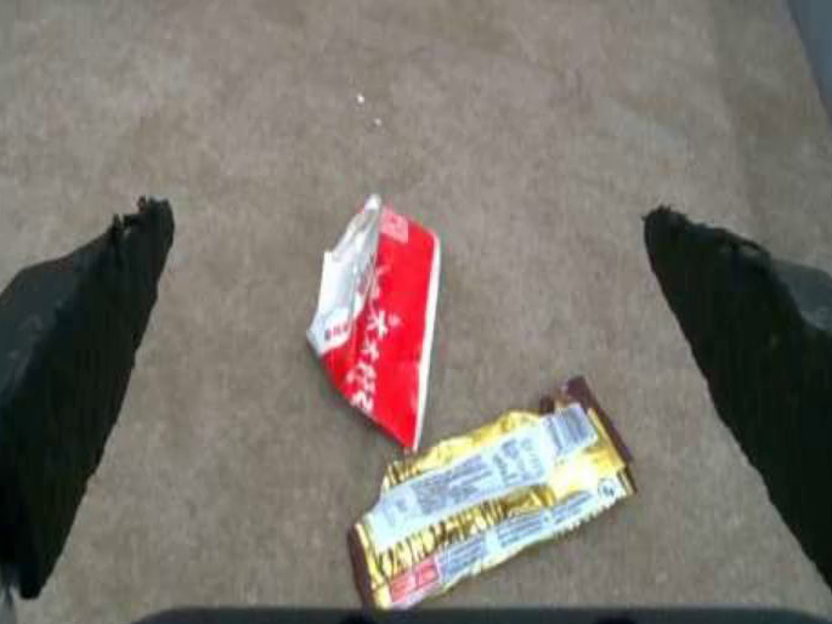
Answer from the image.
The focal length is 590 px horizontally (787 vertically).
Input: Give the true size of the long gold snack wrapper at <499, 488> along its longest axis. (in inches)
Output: I make the long gold snack wrapper at <499, 488> about 8.1 in.
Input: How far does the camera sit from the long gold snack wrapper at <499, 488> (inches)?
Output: Looks like 16.0 in.
